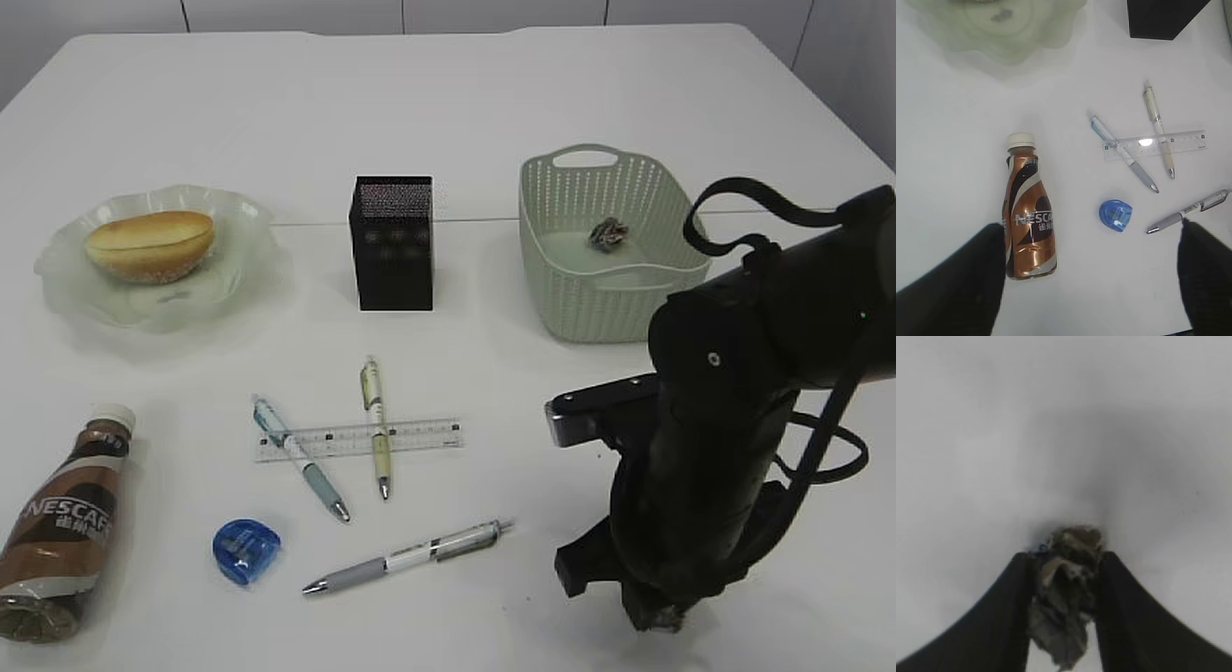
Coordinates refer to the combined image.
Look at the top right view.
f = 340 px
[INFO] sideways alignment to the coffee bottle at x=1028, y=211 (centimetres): left 6.7
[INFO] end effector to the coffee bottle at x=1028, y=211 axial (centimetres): 22.9
